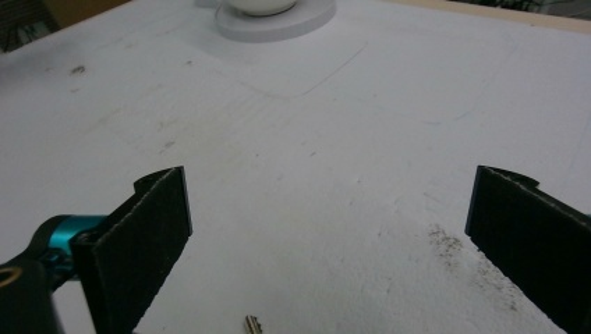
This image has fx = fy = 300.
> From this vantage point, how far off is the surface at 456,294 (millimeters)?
About 152 mm
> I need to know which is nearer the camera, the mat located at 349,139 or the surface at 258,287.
The surface at 258,287
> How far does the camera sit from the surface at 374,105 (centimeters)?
About 26.2 cm
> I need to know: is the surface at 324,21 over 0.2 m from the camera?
Yes
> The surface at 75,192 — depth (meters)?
About 0.238 m
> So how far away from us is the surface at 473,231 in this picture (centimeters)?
About 9.2 cm
